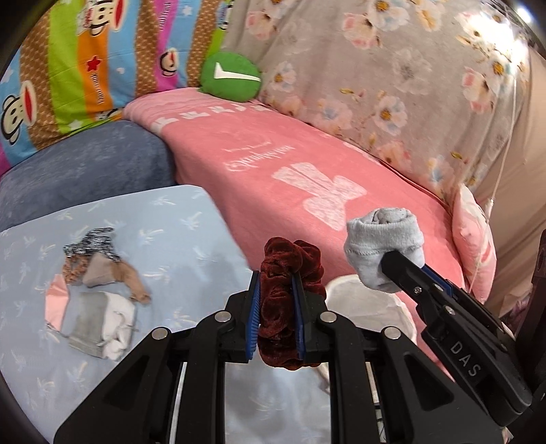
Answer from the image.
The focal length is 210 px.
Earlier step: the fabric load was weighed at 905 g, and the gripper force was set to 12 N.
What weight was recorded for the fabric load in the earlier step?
905 g
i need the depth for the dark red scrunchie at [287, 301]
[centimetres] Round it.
The depth is 11 centimeters.
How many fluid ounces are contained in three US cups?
24 US fluid ounces
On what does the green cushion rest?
On the pink-covered bed
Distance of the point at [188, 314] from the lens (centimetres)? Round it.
I'd estimate 27 centimeters.
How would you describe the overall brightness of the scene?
The scene is brightly lit, and most objects are clearly visible.
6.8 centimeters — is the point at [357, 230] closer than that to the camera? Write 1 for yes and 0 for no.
0
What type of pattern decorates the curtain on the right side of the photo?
A floral pattern
